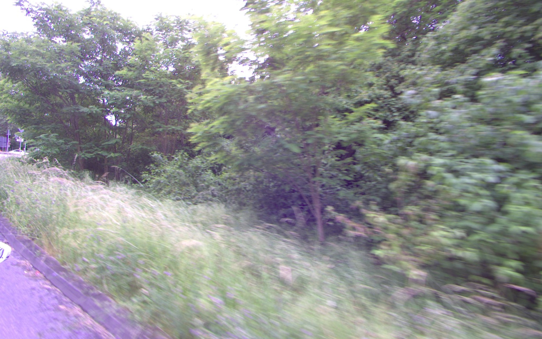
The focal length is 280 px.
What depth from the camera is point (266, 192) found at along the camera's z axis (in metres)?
6.44

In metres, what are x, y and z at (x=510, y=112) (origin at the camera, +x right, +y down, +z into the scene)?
(2.45, -0.63, 2.87)

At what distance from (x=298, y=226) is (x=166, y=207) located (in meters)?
2.67

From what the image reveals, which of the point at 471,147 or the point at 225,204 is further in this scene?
the point at 225,204

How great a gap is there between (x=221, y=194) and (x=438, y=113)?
5.66 metres

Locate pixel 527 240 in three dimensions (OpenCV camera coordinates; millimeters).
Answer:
(2315, 554, 2525)

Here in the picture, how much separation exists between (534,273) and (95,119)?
39.7ft

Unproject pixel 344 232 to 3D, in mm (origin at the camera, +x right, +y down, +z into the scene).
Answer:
(1493, 1099, 5744)

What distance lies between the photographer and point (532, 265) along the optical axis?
9.45 ft

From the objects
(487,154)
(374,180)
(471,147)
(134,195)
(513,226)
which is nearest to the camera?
(513,226)

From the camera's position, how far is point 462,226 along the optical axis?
2817mm

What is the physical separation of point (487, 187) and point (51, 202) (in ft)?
20.3

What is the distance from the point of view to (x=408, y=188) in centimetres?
305

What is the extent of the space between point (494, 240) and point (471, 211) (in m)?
0.61

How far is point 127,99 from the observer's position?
817 centimetres

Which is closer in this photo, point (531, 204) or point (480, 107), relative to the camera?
point (531, 204)

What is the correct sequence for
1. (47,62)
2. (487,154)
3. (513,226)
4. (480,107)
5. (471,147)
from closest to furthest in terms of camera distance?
(513,226) → (480,107) → (471,147) → (487,154) → (47,62)

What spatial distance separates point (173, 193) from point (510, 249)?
6305mm

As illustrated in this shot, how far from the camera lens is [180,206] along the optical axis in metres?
5.82

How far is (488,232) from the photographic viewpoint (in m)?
2.56

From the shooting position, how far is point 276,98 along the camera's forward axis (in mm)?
3479

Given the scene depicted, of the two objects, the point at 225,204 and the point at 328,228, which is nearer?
the point at 328,228

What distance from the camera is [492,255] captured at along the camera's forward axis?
276 cm
